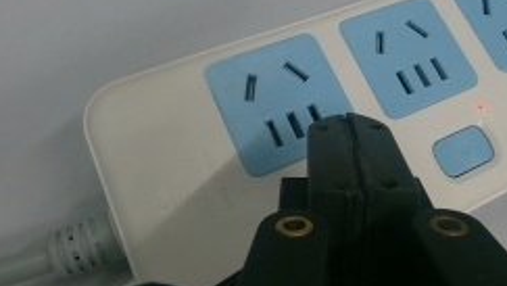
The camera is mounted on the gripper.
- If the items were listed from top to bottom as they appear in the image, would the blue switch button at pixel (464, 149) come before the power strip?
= no
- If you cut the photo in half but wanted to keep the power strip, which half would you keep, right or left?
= right
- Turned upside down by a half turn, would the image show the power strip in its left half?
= yes
